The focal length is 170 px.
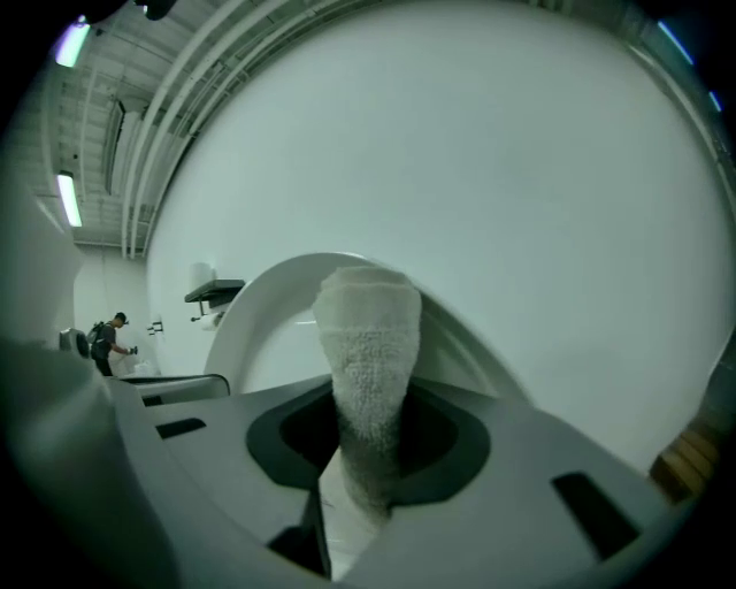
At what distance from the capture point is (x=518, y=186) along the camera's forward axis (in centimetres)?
20.2

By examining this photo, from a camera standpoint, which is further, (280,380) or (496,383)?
(280,380)

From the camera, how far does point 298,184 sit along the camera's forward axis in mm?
345

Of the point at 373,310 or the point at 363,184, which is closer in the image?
the point at 373,310

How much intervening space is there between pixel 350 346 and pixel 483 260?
0.245 metres

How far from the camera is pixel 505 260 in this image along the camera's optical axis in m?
0.217

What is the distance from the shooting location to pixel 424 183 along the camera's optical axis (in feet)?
0.835

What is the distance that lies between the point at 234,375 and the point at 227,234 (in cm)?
49.4

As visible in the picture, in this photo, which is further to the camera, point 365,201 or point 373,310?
point 365,201

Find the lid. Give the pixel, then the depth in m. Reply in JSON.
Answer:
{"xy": [276, 303], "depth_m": 0.182}

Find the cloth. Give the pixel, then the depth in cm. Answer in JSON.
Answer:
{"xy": [369, 369], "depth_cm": 7.2}

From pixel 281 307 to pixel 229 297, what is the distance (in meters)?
0.373

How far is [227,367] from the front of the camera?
17.3cm

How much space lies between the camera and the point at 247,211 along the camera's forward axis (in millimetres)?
413

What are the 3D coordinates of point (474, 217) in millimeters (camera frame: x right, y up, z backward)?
(158, 112, -231)

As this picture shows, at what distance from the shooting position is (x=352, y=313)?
75 millimetres

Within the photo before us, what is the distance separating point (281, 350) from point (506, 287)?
0.310 m

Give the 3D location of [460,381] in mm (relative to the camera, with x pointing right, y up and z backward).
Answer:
(67, -68, -114)

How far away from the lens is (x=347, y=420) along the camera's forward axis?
7.5 cm
